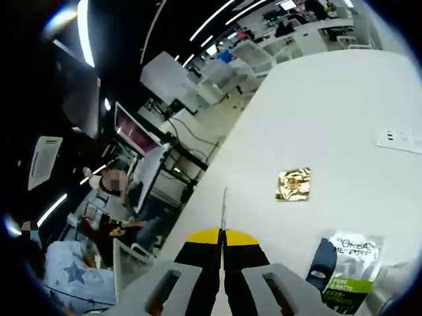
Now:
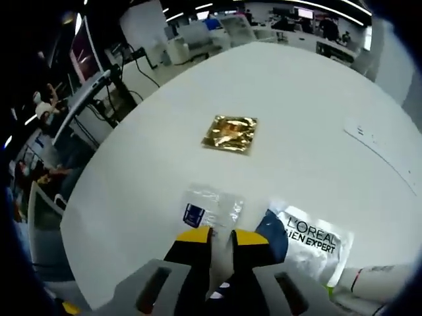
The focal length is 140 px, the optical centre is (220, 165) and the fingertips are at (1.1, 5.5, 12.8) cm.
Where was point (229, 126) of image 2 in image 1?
[292, 180]
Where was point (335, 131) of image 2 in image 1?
[369, 150]
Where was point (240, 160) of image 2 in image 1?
[304, 206]
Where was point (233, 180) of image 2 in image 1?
[301, 223]
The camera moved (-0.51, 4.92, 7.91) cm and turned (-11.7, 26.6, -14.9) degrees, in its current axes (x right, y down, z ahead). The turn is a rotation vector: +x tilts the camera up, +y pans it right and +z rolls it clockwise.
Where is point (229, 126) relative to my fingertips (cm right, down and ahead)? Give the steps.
In image 1: (292, 180)
Lens distortion: too large to triangulate
Estimated depth ~ 19.3 cm
Right of the camera ~ 1.4 cm
Down from the camera ~ -5.5 cm
From the fingertips = (right, down, depth) - fingertips = (1.4, -5.5, 19.3) - (1.1, 5.5, 12.8) = (0.3, -11.0, 6.5) cm
Between the fingers? no
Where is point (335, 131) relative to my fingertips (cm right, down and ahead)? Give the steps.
In image 1: (369, 150)
Lens distortion: too large to triangulate
Estimated depth ~ 15.9 cm
Right of the camera ~ 18.2 cm
Down from the camera ~ -5.3 cm
From the fingertips = (right, down, depth) - fingertips = (18.2, -5.3, 15.9) - (1.1, 5.5, 12.8) = (17.1, -10.8, 3.1) cm
Between the fingers? no
